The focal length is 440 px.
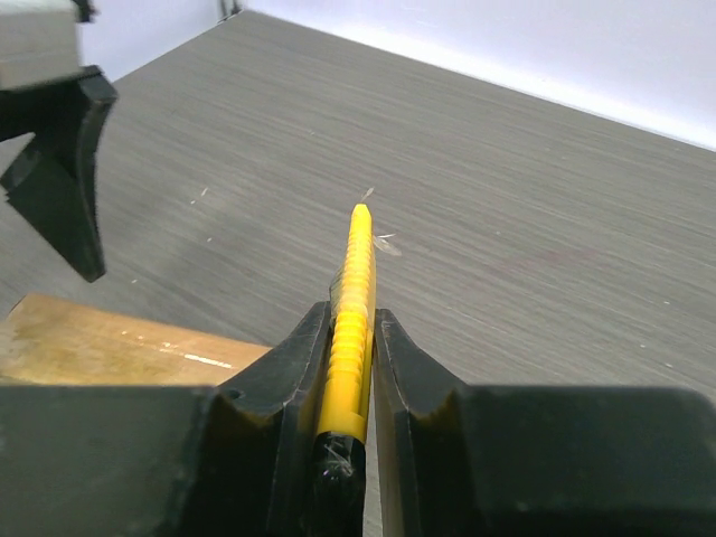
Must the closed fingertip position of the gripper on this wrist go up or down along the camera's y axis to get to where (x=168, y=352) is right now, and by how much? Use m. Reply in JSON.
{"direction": "down", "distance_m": 0.027}

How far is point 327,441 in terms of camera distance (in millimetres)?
89

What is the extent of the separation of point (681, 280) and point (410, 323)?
25.7 centimetres

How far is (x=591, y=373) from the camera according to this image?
334 mm

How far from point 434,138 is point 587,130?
19.5 cm

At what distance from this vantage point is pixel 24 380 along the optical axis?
0.730 feet

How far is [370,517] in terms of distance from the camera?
0.27 m

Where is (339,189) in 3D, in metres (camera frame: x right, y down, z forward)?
(-0.021, -0.081, 0.454)

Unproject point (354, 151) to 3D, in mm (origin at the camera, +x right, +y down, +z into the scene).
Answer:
(-6, -131, 494)

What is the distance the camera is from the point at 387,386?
0.08 meters

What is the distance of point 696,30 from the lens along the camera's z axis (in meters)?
0.48

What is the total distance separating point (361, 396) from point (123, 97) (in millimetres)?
590

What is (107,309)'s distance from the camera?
1.164ft

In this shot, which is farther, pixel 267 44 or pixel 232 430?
pixel 267 44

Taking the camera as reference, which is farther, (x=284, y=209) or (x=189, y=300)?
(x=284, y=209)

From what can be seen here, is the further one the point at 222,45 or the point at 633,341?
the point at 222,45

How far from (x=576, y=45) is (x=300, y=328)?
1.936ft

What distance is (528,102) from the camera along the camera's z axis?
571 mm

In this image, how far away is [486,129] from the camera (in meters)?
0.53

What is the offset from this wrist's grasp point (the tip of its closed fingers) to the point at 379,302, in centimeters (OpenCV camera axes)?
(2.0, 1.1, 21.9)

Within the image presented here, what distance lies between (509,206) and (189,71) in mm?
462

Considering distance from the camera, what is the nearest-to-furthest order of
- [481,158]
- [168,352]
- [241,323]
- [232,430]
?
[232,430]
[168,352]
[241,323]
[481,158]

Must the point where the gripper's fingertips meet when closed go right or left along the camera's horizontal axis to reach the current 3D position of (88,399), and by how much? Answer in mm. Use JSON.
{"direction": "left", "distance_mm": 18}

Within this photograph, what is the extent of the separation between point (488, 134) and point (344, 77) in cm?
21.4

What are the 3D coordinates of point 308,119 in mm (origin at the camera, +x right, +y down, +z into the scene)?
(-63, -181, 530)

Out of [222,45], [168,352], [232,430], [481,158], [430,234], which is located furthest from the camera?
[222,45]

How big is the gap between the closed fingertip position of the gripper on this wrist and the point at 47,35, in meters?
0.15
